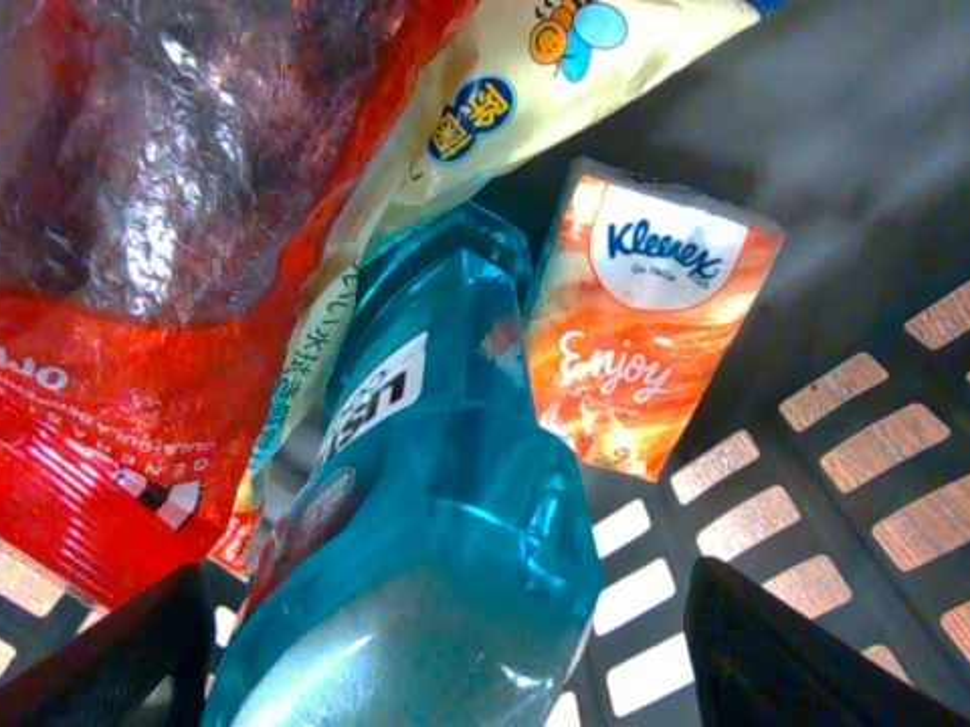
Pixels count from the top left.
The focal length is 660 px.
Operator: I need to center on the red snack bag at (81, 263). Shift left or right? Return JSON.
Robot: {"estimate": "left"}
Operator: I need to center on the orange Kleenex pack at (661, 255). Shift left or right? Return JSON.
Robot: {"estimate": "right"}
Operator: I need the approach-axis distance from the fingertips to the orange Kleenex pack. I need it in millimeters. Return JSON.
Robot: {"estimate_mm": 76}
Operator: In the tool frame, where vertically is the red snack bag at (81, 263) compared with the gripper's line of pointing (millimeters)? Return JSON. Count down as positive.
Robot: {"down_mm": -43}
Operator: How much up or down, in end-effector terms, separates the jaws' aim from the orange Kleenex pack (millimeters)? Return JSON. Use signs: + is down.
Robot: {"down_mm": -28}
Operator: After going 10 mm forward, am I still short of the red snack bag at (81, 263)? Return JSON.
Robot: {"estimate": true}
